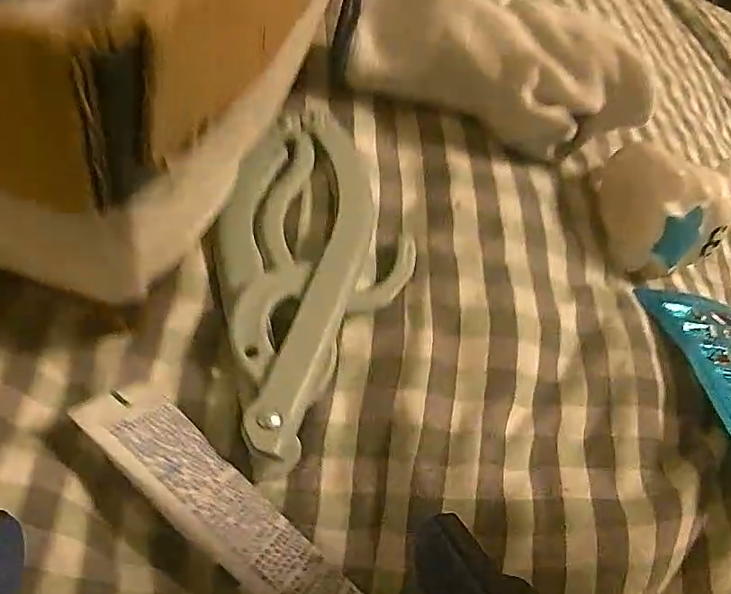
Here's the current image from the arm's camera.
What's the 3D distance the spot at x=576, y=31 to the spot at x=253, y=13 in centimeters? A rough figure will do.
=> 15 centimeters
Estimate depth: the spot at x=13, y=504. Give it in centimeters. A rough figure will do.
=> 10 centimeters
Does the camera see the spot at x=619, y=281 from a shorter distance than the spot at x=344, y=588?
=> no
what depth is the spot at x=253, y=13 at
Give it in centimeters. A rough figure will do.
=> 10 centimeters
